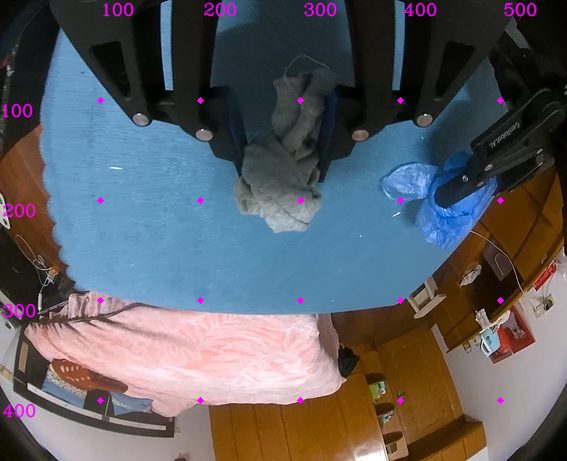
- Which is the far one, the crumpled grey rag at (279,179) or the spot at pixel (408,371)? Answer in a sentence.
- Of the pair the crumpled grey rag at (279,179) and the spot at pixel (408,371), the one farther out is the spot at pixel (408,371).
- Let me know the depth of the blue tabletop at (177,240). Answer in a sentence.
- The blue tabletop at (177,240) sits 19.1 cm from the camera.
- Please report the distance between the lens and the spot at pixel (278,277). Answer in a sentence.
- The spot at pixel (278,277) sits 25.3 cm from the camera.
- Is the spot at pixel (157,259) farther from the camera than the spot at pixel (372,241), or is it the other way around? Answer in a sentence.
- Of the two, the spot at pixel (157,259) and the spot at pixel (372,241), the farther is the spot at pixel (372,241).
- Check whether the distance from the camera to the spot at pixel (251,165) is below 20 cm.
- Yes
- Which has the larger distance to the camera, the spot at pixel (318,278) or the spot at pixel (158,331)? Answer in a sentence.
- Between the spot at pixel (318,278) and the spot at pixel (158,331), the more distant from the lens is the spot at pixel (158,331).
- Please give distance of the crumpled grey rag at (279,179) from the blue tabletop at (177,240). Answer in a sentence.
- The distance of the crumpled grey rag at (279,179) from the blue tabletop at (177,240) is about 14.2 cm.
